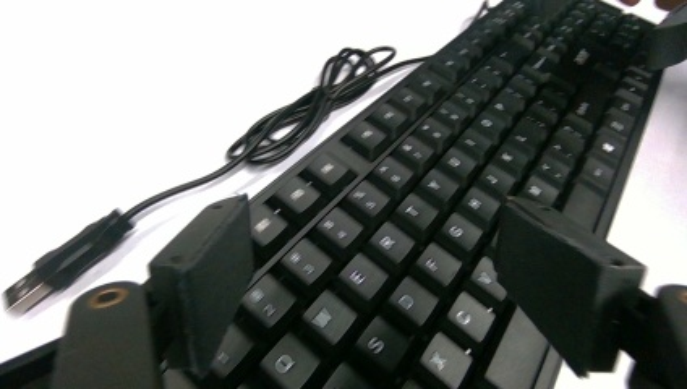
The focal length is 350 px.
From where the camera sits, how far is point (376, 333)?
0.117 m

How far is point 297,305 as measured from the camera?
12.0 cm

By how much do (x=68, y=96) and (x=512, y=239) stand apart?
0.738ft

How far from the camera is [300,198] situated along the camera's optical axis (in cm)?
14.2

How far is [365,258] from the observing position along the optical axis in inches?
5.20

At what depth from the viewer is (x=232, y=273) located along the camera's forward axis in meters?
0.082

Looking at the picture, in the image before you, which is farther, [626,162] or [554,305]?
[626,162]

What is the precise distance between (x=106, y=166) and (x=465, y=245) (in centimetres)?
16.7

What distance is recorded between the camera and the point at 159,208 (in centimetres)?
15.6

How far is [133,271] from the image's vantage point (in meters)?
0.138

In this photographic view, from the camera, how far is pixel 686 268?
0.172 meters

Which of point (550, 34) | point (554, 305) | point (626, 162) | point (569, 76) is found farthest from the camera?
point (550, 34)

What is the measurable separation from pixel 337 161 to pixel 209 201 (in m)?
0.062

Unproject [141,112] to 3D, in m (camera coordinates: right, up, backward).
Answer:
(-0.108, 0.044, -0.188)

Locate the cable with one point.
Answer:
(316, 104)

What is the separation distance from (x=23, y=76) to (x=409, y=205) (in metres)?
0.220

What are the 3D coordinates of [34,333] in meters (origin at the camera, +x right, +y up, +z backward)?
(-0.107, -0.048, -0.121)

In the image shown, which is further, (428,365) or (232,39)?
(232,39)
